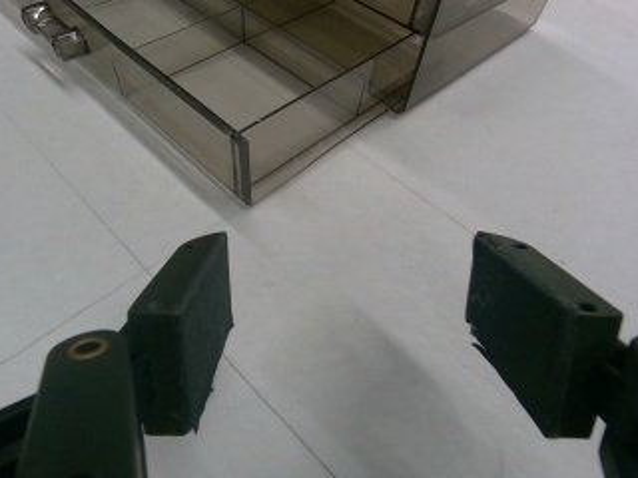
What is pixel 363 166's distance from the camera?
17.0cm

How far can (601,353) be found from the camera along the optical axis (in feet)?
0.220

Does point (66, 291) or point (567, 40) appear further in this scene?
point (567, 40)

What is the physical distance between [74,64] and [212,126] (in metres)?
0.103

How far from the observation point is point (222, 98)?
185 millimetres

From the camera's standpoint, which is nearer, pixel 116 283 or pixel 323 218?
pixel 116 283

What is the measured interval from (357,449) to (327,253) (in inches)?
2.35

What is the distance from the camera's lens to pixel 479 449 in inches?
4.45

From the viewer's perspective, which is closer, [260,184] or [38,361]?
[38,361]

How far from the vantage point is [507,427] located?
117 millimetres

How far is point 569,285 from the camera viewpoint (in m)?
0.073

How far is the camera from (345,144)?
0.576 ft

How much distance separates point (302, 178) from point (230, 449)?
95 mm

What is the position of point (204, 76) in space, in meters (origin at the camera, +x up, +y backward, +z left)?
(0.073, -0.192, 0.051)

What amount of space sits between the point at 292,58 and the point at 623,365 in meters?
0.184

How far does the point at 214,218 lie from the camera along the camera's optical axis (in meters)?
0.147

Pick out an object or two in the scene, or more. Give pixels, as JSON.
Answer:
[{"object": "smoky clear plastic drawer box", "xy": [288, 90]}]

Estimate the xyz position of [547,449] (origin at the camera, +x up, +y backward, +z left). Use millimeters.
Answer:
(-56, -115, -60)
